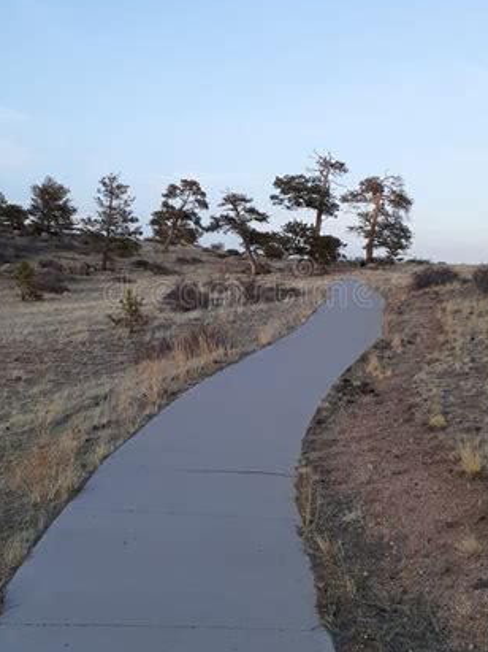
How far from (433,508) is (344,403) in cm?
401

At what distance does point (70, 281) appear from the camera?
3582 centimetres

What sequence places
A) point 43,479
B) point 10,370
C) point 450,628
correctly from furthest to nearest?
point 10,370, point 43,479, point 450,628

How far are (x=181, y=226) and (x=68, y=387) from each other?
4097cm

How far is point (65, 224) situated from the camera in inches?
2165

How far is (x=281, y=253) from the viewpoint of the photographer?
4086 centimetres

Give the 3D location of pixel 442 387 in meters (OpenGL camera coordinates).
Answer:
(2.81, -0.86, -9.84)

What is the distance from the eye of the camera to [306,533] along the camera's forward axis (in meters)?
5.62

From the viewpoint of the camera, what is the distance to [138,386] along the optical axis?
1127 cm

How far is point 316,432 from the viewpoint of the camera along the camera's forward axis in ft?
28.4

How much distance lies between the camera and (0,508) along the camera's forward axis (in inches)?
253

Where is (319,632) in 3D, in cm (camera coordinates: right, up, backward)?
(44, -180, -421)

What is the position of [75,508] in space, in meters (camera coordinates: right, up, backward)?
(-1.43, -1.53, -5.97)

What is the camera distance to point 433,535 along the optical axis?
5.59 m

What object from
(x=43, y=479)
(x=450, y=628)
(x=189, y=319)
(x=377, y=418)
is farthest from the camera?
(x=189, y=319)

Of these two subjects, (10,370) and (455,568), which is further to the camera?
(10,370)

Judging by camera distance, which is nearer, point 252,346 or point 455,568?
point 455,568

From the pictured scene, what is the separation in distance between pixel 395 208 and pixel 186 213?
15.6 metres

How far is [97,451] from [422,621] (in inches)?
163

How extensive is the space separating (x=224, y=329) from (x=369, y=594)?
12572 mm

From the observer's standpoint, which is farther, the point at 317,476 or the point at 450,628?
the point at 317,476

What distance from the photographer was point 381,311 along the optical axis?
65.7ft

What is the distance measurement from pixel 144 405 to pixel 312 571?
17.3 ft
